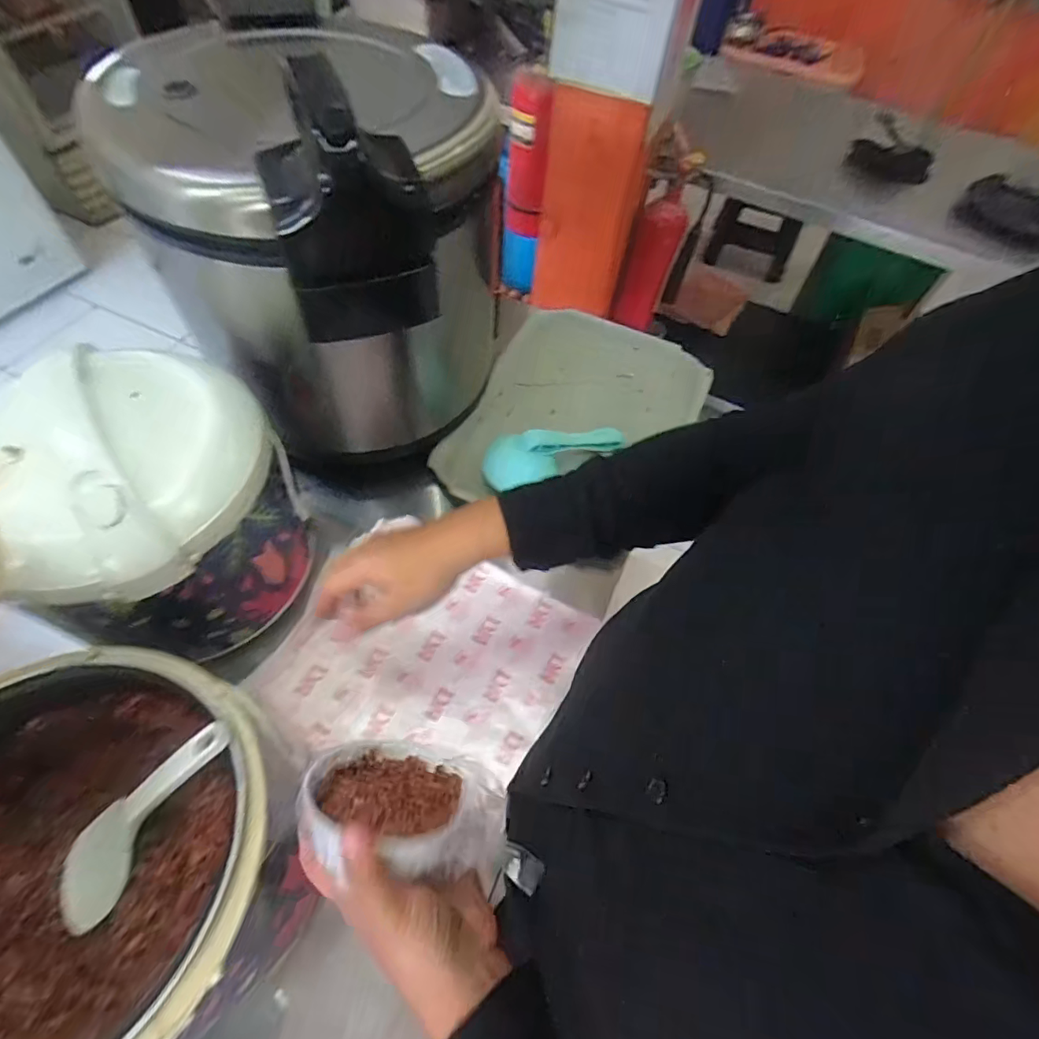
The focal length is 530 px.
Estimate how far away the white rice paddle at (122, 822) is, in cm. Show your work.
Opposite edges: (219, 721), (68, 933)
True size ≈ 17.7 cm
Apparent size = sqrt((219 - 68)^2 + (933 - 721)^2) = 260 px
Depth = focal length * true size / apparent size = 530 * 17.7 / 260 = 36.1 cm
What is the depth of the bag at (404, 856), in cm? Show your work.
Opposite edges: (297, 815), (505, 815)
True size ≈ 13.1 cm
Apparent size = 505 - 297 = 208 px
Depth = focal length * true size / apparent size = 530 * 13.1 / 208 = 33.4 cm
